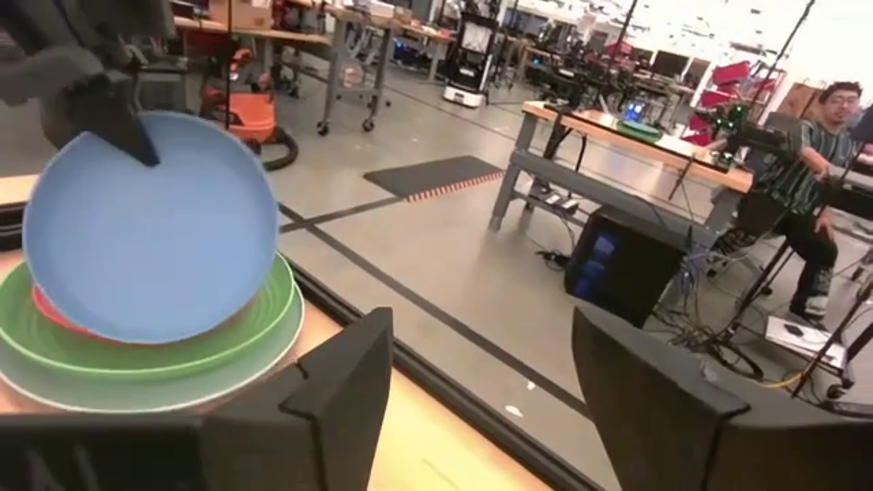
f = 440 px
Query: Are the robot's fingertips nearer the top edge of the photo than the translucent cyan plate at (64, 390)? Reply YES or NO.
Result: YES.
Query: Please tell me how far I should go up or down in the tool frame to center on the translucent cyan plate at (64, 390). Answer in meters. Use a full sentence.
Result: For the arm to point straight at the translucent cyan plate at (64, 390), its up/down shift in the tool frame is 0.166 m down.
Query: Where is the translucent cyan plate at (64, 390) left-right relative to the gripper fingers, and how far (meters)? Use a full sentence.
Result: Measured sideways from the fingers, the position of the translucent cyan plate at (64, 390) is 0.300 m left.
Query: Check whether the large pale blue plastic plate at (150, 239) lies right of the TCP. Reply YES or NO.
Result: NO
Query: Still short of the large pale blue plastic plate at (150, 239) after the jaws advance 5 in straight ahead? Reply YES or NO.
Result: YES
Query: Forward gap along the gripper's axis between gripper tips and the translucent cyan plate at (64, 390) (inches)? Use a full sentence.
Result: Counting only the direction the gripper points, the translucent cyan plate at (64, 390) is ahead of the jaw tips by 7.2 in.
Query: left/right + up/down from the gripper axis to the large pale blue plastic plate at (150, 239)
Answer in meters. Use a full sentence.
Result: Aligning the claw with the large pale blue plastic plate at (150, 239) in the gripper frame takes 0.271 m left and 0.075 m down.
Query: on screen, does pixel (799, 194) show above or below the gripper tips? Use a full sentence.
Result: In the image, pixel (799, 194) is above the gripper tips.
